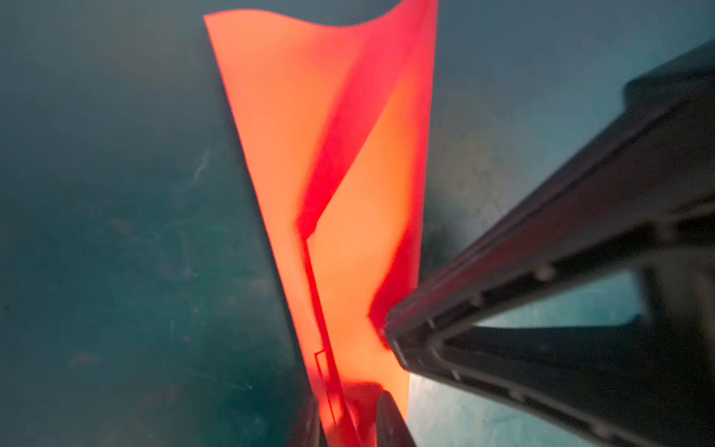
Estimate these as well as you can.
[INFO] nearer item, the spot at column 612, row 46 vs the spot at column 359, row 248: the spot at column 359, row 248
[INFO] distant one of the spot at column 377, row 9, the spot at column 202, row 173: the spot at column 377, row 9
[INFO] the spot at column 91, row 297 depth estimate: 7.7 cm
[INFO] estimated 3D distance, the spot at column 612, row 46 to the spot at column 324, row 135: 17.6 cm
